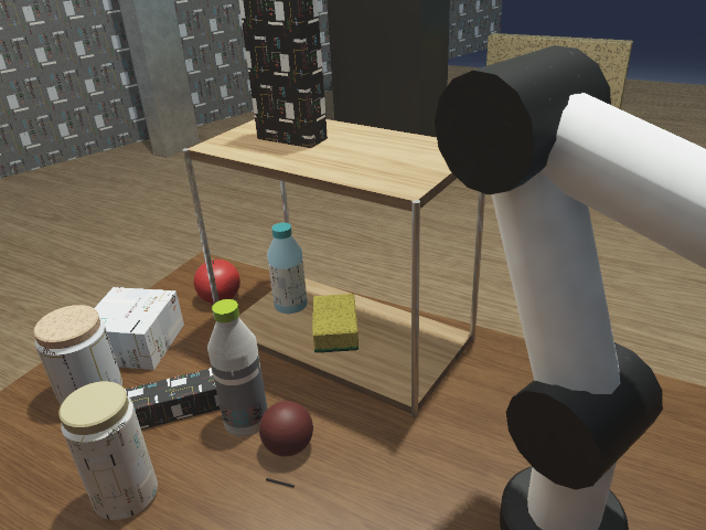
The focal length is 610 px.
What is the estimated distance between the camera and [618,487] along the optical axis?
0.703 metres

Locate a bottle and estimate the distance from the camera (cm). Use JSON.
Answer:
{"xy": [236, 371], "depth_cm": 74.1}

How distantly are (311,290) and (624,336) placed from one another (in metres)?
1.401

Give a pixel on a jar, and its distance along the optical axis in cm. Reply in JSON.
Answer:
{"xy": [75, 350], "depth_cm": 79.5}

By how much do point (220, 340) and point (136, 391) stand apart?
0.595 ft

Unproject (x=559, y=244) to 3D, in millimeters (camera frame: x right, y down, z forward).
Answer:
(165, -16, 490)

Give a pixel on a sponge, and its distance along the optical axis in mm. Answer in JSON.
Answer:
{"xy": [334, 324], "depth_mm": 914}

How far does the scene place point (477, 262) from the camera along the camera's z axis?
0.866 meters

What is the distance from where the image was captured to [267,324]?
982mm

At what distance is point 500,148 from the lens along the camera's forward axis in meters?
0.463

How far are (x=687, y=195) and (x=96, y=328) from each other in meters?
0.708

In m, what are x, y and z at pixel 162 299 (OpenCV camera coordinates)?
(-0.297, 0.054, 0.956)

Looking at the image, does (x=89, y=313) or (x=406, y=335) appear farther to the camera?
(x=406, y=335)

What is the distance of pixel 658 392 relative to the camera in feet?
1.814

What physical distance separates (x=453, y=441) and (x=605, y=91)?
18.35 inches

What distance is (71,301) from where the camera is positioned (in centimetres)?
238.2

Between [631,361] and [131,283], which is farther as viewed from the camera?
[131,283]

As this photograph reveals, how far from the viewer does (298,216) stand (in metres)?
2.917

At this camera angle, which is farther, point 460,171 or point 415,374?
point 415,374

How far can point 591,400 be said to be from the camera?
0.519 meters
